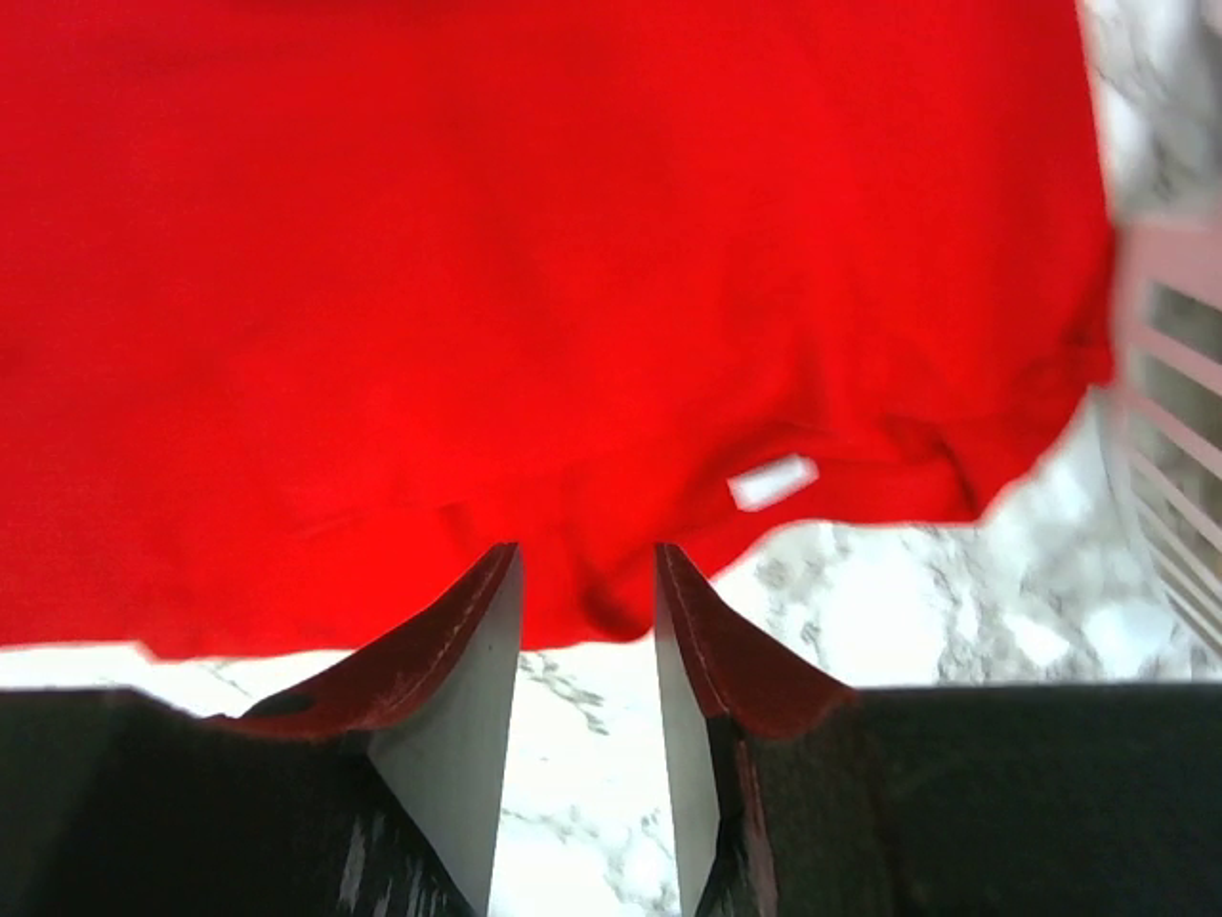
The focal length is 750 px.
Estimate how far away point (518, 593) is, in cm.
14.1
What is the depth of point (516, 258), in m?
0.218
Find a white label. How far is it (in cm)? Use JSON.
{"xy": [770, 480], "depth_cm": 25.8}
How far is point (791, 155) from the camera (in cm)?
20.9
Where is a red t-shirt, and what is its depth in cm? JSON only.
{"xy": [478, 287], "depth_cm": 22.0}
